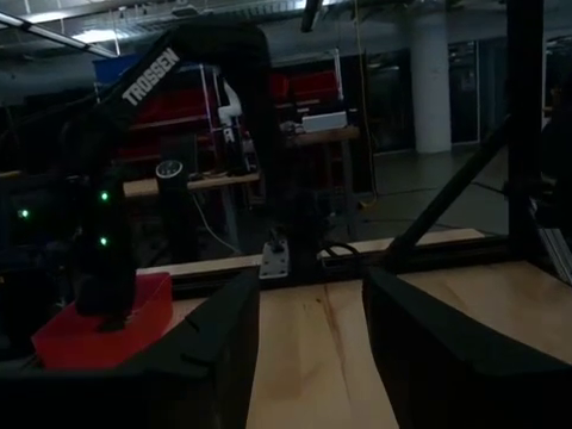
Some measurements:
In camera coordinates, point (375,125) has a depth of 4.78 m.
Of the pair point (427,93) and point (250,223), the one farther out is point (427,93).
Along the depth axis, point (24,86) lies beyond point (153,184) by 1.23 m.
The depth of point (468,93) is 4.75 m.
